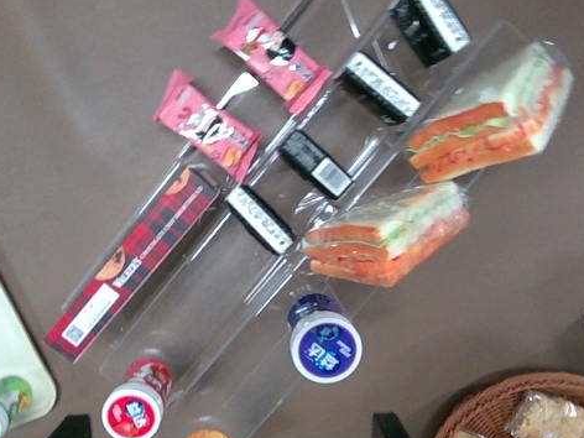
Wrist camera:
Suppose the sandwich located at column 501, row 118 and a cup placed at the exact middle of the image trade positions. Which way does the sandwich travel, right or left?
Left.
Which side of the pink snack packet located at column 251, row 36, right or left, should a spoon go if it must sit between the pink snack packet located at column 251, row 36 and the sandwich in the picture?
Right.
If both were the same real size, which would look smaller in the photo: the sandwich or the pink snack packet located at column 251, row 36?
The pink snack packet.
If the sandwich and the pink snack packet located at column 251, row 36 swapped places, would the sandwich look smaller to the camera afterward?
Yes.
